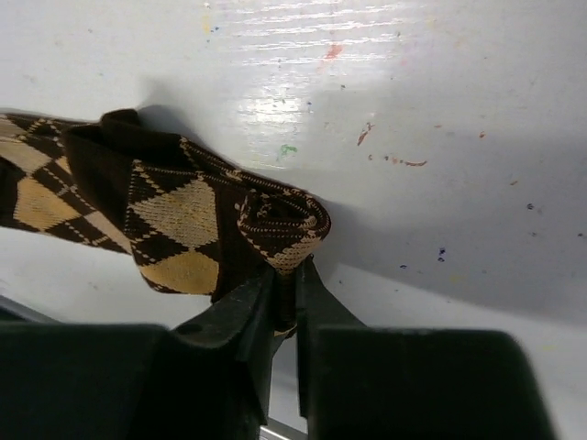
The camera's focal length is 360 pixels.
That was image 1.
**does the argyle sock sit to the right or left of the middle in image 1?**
left

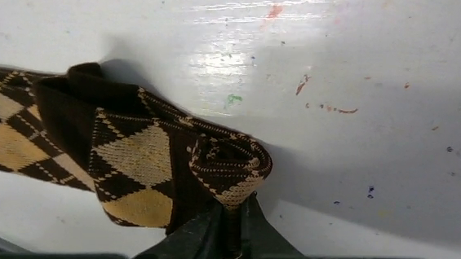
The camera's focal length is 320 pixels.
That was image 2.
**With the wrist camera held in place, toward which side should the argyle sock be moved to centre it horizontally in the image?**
right

